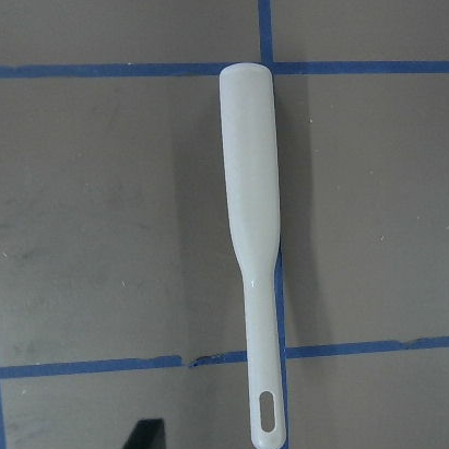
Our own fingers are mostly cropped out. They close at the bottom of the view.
TCP line-up move for the brush: 3.0 centimeters left, 3.1 centimeters up.
